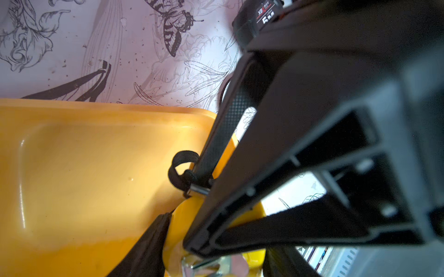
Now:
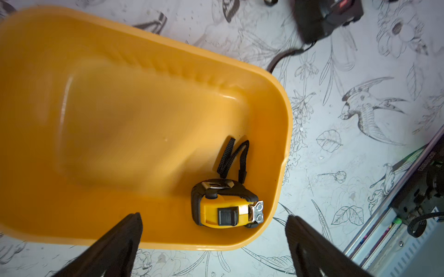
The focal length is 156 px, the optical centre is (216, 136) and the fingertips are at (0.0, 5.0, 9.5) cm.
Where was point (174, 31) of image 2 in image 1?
[120, 76]
